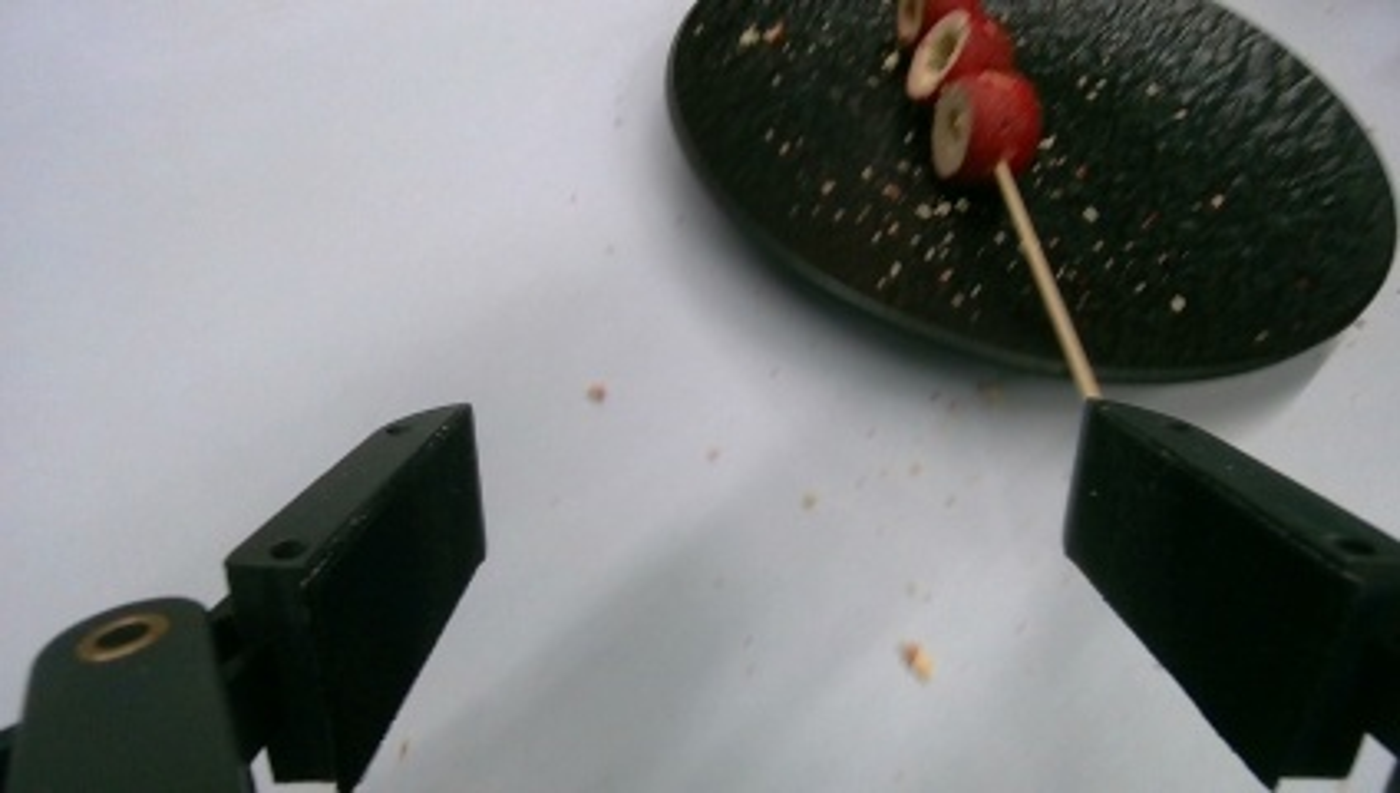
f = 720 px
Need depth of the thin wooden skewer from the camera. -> 163 millimetres.
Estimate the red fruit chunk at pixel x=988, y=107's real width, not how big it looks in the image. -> 27 millimetres.
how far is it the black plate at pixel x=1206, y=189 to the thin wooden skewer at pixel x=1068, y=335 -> 95 millimetres.
